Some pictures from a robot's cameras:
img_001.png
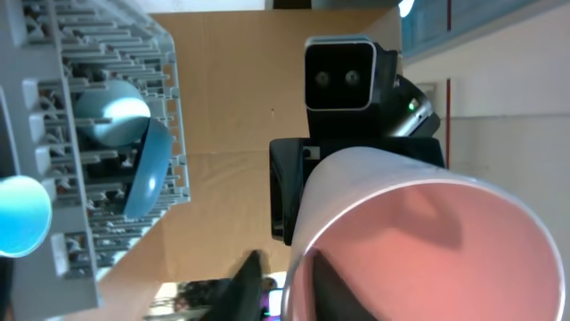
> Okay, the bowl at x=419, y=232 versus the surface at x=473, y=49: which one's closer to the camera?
The bowl at x=419, y=232
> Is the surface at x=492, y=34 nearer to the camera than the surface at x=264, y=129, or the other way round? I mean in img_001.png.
The surface at x=264, y=129
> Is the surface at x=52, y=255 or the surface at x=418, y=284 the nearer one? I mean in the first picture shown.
The surface at x=418, y=284
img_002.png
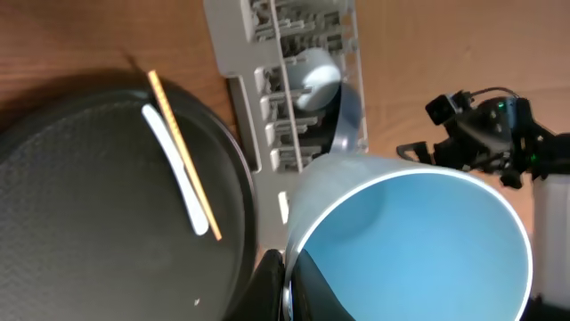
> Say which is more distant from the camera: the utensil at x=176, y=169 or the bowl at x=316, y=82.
The bowl
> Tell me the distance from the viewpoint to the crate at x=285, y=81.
Around 390 mm
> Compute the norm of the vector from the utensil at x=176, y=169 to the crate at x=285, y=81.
Around 180 mm
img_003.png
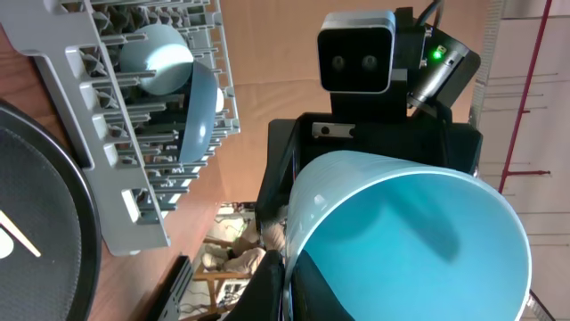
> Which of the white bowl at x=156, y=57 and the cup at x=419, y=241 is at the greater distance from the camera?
The white bowl
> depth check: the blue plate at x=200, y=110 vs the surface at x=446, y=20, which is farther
The surface at x=446, y=20
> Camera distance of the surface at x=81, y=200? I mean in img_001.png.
Around 357 mm
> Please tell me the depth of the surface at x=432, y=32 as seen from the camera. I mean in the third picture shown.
Around 219 mm
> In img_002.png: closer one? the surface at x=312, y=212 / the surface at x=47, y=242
The surface at x=312, y=212
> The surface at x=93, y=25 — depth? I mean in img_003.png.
Around 308 mm
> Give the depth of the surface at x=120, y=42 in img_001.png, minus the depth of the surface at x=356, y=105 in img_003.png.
349 mm
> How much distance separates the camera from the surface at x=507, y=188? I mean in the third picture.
Around 3214 mm
